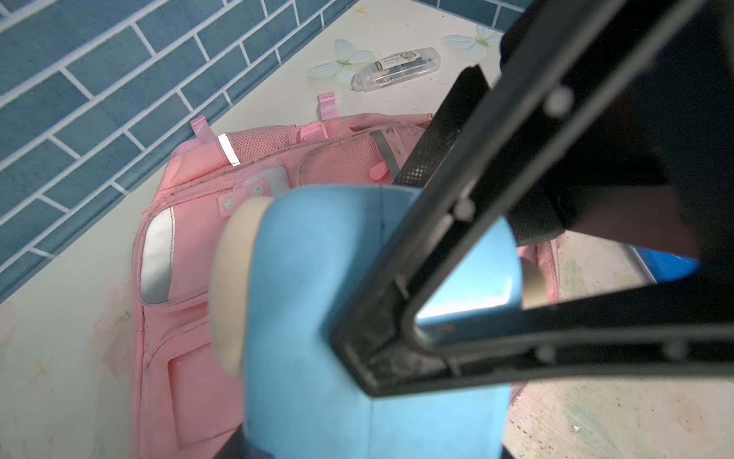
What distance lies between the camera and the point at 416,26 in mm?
531

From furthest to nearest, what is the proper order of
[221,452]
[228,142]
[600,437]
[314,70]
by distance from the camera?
[314,70], [228,142], [600,437], [221,452]

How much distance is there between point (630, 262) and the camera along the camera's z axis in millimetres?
309

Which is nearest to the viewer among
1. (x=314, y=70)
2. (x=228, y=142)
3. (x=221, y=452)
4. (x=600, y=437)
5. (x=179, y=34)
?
(x=221, y=452)

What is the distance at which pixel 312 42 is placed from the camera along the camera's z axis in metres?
0.52

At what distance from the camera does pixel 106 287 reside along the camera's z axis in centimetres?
32.0

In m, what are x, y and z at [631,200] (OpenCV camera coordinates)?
(0.073, -0.007, 0.077)

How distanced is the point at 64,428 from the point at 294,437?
395mm

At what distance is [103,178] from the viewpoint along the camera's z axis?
0.38 m

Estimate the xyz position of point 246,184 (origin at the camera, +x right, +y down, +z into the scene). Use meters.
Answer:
(-0.135, -0.045, 0.295)

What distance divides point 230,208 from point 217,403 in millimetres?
177

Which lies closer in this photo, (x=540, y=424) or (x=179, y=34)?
(x=540, y=424)

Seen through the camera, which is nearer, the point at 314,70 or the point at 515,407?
the point at 515,407

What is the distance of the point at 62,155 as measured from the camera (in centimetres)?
33.1

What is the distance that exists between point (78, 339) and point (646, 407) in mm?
609

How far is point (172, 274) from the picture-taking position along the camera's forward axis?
255 millimetres

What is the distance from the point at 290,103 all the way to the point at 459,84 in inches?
16.20

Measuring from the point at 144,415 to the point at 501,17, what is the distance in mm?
774

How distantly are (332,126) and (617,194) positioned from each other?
0.31m

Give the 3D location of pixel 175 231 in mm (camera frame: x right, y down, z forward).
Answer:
(-209, 3, 282)

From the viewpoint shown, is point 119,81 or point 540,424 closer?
point 540,424

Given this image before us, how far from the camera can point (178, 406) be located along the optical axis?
0.693 ft

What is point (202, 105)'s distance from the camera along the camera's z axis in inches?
17.62
